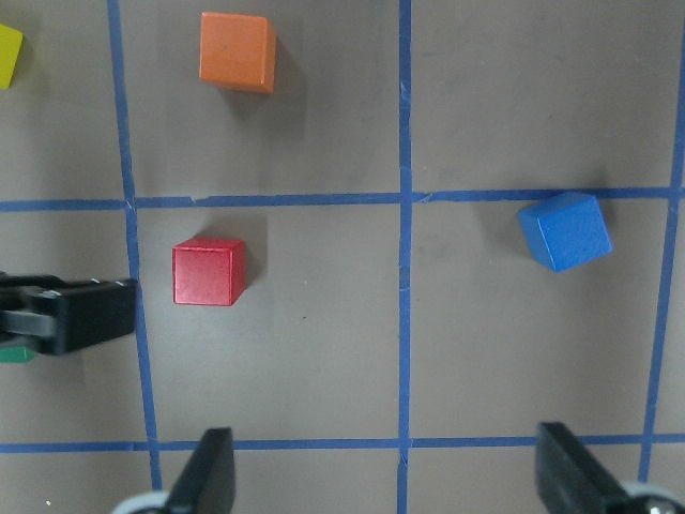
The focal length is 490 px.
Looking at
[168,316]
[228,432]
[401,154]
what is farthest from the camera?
[168,316]

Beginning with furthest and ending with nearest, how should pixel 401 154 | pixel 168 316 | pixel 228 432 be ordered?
pixel 168 316, pixel 401 154, pixel 228 432

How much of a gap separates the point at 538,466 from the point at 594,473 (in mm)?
31

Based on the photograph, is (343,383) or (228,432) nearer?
(228,432)

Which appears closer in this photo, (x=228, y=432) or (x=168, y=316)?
(x=228, y=432)

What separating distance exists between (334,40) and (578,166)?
0.237 m

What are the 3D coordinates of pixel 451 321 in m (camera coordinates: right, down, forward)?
(0.095, 0.063, 0.459)

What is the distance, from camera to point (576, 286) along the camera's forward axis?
45.2cm

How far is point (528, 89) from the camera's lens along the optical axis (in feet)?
1.378

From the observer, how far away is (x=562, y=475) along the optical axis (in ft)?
0.416

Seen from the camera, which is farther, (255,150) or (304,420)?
(304,420)

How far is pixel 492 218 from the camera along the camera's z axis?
1.446 feet

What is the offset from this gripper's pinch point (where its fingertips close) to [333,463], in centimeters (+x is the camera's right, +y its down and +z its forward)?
(-2.6, 14.6, 32.7)

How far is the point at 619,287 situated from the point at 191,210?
1.293 feet

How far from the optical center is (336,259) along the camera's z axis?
17.66 inches

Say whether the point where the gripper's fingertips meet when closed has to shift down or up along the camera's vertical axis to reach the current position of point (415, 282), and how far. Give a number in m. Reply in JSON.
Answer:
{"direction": "up", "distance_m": 0.034}

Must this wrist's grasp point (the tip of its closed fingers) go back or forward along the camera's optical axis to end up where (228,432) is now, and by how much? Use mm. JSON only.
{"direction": "back", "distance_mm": 19}

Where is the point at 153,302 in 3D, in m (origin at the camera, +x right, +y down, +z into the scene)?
(-0.181, 0.045, 0.458)

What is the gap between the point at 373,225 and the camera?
17.43 inches

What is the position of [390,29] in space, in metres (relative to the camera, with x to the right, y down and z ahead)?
(0.034, -0.187, 0.412)

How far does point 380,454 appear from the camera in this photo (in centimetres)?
48.5

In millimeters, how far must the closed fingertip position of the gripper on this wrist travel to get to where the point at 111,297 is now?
174

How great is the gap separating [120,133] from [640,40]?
449 mm

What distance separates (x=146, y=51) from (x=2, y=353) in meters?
0.285

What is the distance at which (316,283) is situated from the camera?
45.3cm

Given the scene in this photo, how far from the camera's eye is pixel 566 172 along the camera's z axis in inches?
17.03

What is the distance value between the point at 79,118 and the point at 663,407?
599 mm
